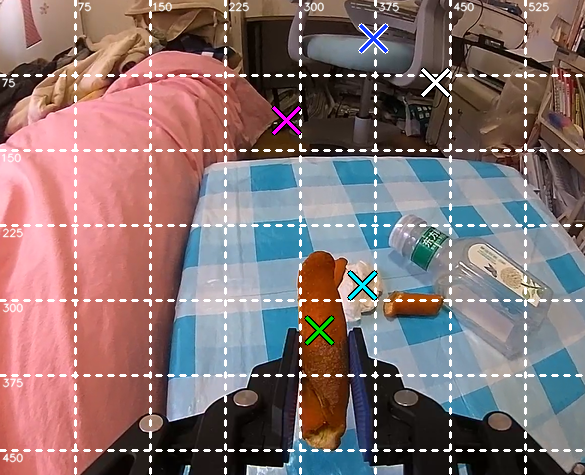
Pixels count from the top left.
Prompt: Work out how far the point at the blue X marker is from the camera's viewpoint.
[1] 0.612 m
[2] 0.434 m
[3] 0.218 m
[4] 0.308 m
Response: [1]

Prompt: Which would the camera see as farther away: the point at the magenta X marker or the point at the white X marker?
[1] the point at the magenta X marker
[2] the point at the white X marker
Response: [1]

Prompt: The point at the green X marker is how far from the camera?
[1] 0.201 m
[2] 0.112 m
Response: [2]

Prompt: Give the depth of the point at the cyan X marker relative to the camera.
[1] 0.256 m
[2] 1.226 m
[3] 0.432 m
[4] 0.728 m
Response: [1]

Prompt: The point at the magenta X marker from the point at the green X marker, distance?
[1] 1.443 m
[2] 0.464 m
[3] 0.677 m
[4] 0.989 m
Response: [1]

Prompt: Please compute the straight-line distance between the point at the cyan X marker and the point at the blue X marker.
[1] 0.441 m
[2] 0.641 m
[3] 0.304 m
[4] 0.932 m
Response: [2]

